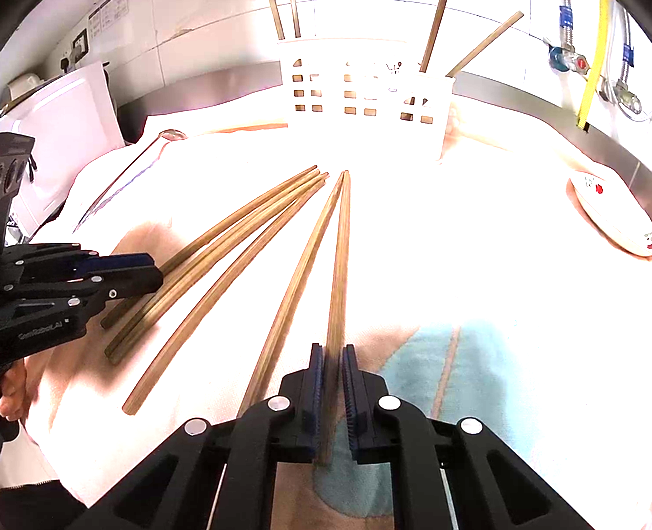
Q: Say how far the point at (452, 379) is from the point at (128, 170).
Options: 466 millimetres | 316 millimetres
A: 466 millimetres
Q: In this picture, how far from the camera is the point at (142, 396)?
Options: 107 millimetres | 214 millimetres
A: 107 millimetres
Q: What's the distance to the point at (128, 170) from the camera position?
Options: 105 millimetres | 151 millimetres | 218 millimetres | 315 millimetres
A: 315 millimetres
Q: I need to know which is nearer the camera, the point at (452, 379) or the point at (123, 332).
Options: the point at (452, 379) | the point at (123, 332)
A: the point at (452, 379)
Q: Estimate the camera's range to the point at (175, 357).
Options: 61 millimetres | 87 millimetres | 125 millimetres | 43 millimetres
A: 125 millimetres
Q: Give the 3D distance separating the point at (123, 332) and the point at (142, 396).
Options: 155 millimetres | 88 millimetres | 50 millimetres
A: 50 millimetres
